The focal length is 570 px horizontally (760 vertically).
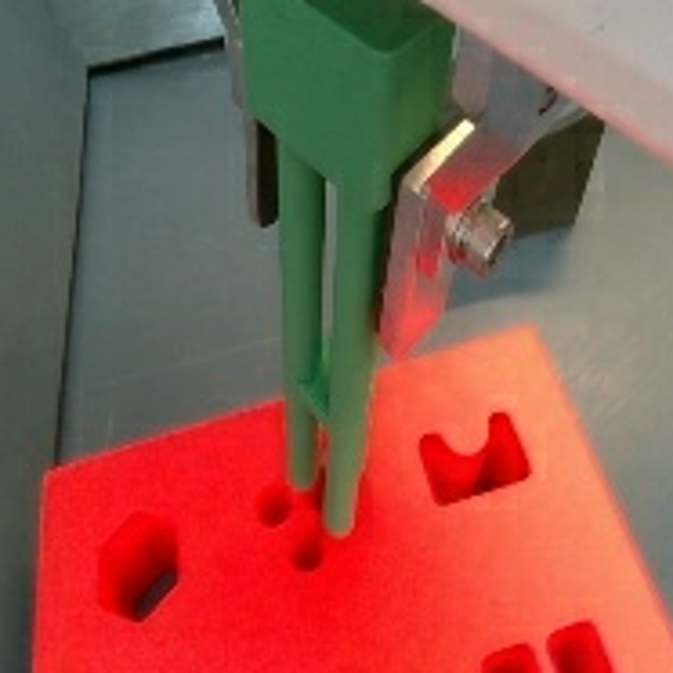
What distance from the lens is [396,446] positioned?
0.794 ft

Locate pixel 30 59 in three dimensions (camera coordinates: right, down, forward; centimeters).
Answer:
(-23.0, -15.6, 41.7)

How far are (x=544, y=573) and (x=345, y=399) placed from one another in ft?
0.357

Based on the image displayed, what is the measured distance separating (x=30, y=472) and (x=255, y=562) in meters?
0.138

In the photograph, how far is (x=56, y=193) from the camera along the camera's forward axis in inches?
14.87

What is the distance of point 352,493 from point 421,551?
1.82 inches

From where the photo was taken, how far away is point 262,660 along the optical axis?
20.1cm

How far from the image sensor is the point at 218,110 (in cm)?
44.6

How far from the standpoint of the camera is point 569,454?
239mm

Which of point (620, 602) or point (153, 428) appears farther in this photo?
point (153, 428)

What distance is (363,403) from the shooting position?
6.31 inches

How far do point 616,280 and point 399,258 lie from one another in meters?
0.279

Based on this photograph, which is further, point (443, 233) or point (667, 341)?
point (667, 341)

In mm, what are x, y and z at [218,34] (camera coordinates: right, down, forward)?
(-99, -191, 480)

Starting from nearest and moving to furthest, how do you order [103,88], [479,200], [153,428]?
[479,200] < [153,428] < [103,88]

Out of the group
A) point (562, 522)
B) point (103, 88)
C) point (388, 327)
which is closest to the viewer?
point (388, 327)

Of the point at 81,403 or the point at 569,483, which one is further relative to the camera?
the point at 81,403

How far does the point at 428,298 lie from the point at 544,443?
5.47 inches

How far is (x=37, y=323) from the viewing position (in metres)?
0.321

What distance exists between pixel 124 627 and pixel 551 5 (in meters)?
0.208

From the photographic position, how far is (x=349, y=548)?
0.221 meters

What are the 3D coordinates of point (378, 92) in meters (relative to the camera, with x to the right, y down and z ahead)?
(0.007, -0.032, 0.101)

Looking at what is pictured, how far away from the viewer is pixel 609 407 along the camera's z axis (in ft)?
1.011
